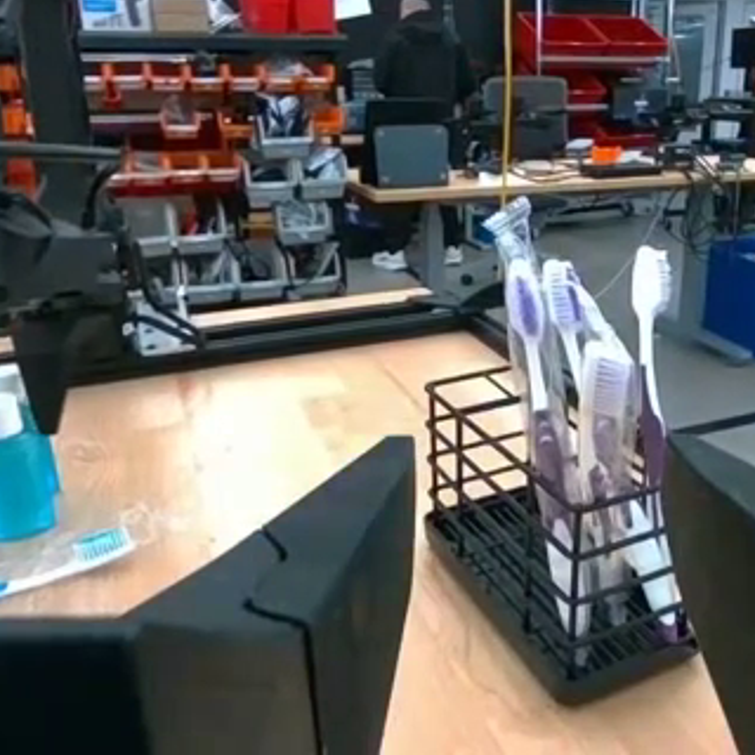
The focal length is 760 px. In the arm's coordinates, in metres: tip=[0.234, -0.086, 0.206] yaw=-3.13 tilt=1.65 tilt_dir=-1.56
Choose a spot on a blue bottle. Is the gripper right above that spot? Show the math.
Blue bottle: pixel (17, 499)
Where the gripper would land: below the image
Error right in the image ≈ -0.280 m
Error up in the image ≈ 0.307 m
Image right, in the arm's axes = (cos(yaw), sin(yaw)) = (cos(-3.13), sin(-3.13)) = (-1.000, -0.012)
Image up, in the arm's axes = (-sin(yaw), cos(yaw)) = (0.012, -1.000)
Move = error right × image right + error up × image up = -0.280 × (-1.000, -0.012) + 0.307 × (0.012, -1.000) = (0.284, -0.304) m
New position = tip + move = (0.234, -0.086) + (0.284, -0.304) = (0.518, -0.390) m
Length of the move = √(0.284² + (-0.304)²) = 0.416 m
Lined up (within 0.02 m)? 0.416 ≥ 0.02, so no
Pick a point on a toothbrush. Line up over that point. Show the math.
Toothbrush: pixel (100, 546)
Where the gripper would land: below the image
Error right in the image ≈ -0.227 m
Error up in the image ≈ 0.292 m
Image right, in the arm's axes = (cos(yaw), sin(yaw)) = (cos(-3.13), sin(-3.13)) = (-1.000, -0.012)
Image up, in the arm's axes = (-sin(yaw), cos(yaw)) = (0.012, -1.000)
Move = error right × image right + error up × image up = -0.227 × (-1.000, -0.012) + 0.292 × (0.012, -1.000) = (0.231, -0.289) m
New position = tip + move = (0.234, -0.086) + (0.231, -0.289) = (0.465, -0.375) m
Length of the move = √(0.231² + (-0.289)²) = 0.370 m
Already lined up (within 0.02 m)? 0.370 ≥ 0.02, so no
